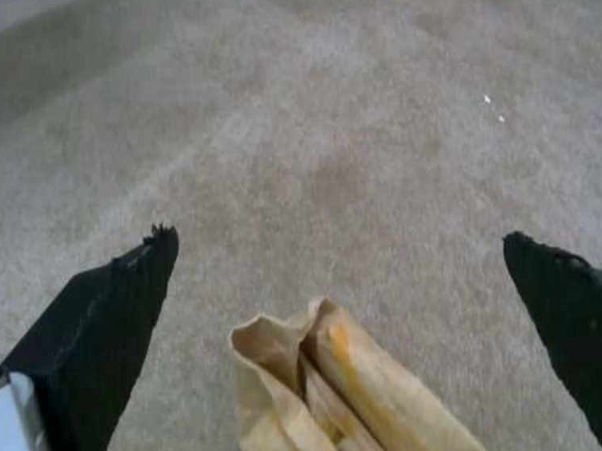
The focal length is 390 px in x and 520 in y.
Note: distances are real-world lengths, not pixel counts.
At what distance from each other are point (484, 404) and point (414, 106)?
0.291 metres

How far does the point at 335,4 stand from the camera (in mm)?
637

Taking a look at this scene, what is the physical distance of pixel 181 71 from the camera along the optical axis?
0.512 m

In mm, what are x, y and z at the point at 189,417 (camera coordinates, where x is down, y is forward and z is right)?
(99, 265, -76)

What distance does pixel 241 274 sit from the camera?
33.3 centimetres

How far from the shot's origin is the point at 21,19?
1.893ft

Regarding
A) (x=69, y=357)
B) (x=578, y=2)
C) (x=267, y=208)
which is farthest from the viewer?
(x=578, y=2)

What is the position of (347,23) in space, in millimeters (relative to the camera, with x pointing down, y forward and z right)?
(-230, 598, 71)

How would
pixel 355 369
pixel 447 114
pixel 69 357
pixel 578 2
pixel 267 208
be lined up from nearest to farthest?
pixel 69 357 < pixel 355 369 < pixel 267 208 < pixel 447 114 < pixel 578 2

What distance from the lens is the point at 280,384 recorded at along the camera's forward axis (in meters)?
0.218

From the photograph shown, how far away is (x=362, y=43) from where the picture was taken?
1.853 ft

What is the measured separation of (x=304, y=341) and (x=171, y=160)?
0.816ft

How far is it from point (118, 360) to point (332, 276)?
0.828 feet

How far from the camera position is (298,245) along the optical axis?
35.2 cm

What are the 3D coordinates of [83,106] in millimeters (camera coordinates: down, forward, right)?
(-104, 464, -254)

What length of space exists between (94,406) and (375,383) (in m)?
0.166

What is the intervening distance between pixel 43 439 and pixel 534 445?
0.290 metres

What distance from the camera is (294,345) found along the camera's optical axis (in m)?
0.226

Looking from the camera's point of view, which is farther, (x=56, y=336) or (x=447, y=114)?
(x=447, y=114)

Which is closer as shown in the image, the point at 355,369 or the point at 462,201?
the point at 355,369

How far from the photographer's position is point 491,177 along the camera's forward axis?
0.409 metres

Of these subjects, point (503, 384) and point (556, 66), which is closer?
point (503, 384)

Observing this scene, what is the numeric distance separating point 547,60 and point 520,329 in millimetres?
385
